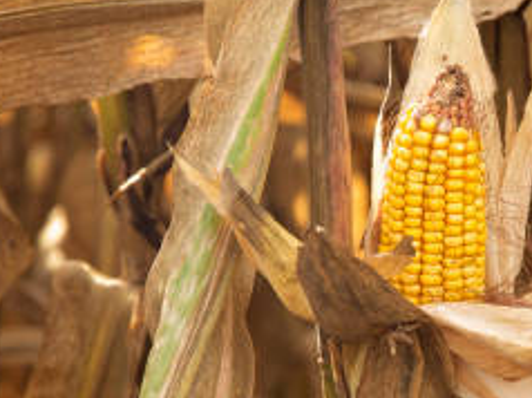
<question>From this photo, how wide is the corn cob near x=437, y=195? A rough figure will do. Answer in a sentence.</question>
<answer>Side to side, the width of the corn cob near x=437, y=195 is about 0.05 m.</answer>
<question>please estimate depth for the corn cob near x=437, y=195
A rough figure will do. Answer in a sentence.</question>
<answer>The scene depth at the corn cob near x=437, y=195 is 0.92 m.</answer>
